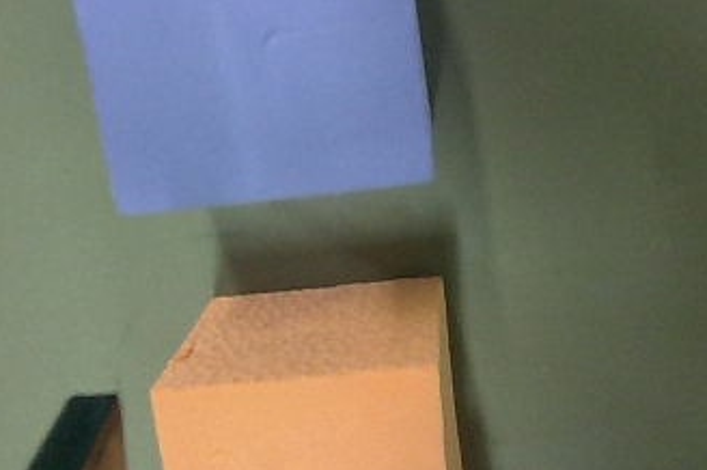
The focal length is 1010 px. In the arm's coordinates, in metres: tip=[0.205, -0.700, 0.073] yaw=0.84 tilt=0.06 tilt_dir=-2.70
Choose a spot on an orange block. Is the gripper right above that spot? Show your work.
Orange block: pixel (305, 410)
Spot straight below the gripper: (428, 253)
Error right in the picture ≈ -0.024 m
Error up in the picture ≈ -0.016 m
Picture right, in the arm's axes = (cos(yaw), sin(yaw)) = (cos(0.84), sin(0.84)) = (0.667, 0.745)
Picture up, in the arm's axes = (-sin(yaw), cos(yaw)) = (-0.745, 0.667)
Move = error right × picture right + error up × picture up = -0.024 × (0.667, 0.745) + (-0.016) × (-0.745, 0.667) = (-0.004, -0.029) m
Goal = tip + move = (0.205, -0.700) + (-0.004, -0.029) = (0.201, -0.729) m
Distance to move = √((-0.004)² + (-0.029)²) = 0.029 m
Lined up (within 0.02 m)? 0.029 ≥ 0.02, so no
